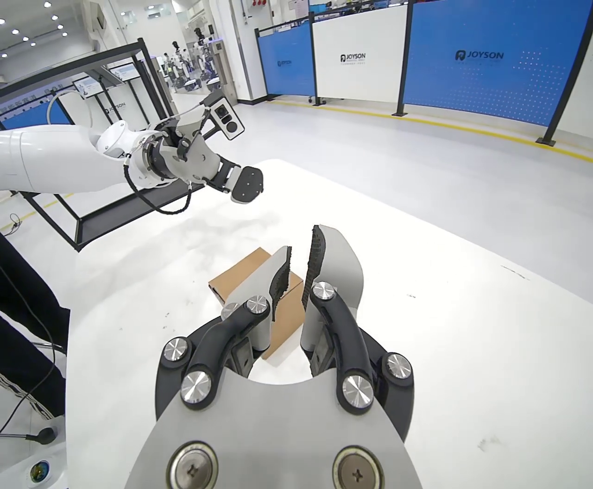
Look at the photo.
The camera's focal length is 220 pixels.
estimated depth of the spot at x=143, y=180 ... 345 millimeters
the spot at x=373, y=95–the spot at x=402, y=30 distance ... 654 millimeters
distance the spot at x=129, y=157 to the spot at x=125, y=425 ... 340 millimeters
